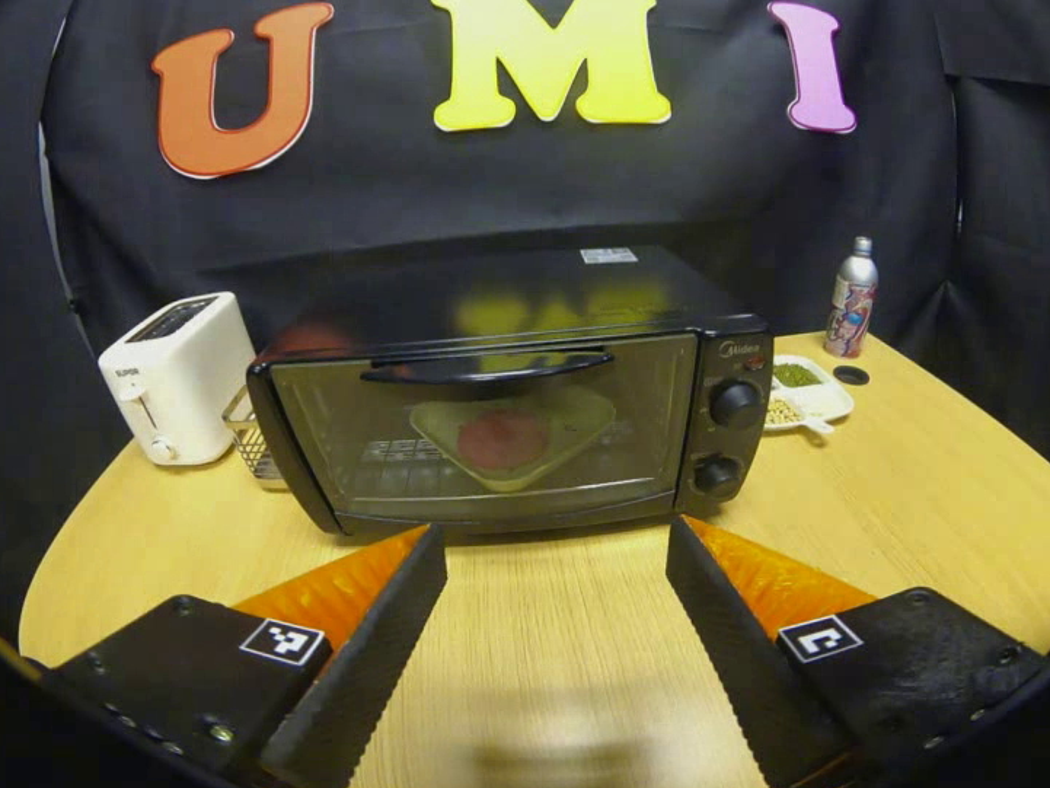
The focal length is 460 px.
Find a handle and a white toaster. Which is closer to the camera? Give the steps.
Handle: pixel (425, 372), depth ~ 23.1 cm
White toaster: pixel (174, 367), depth ~ 32.2 cm
Depths: 23.1 < 32.2
Answer: handle
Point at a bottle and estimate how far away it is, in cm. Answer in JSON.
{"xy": [852, 299], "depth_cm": 49.3}
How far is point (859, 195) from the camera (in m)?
0.649
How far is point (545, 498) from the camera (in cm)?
29.4
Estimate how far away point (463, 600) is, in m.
0.260
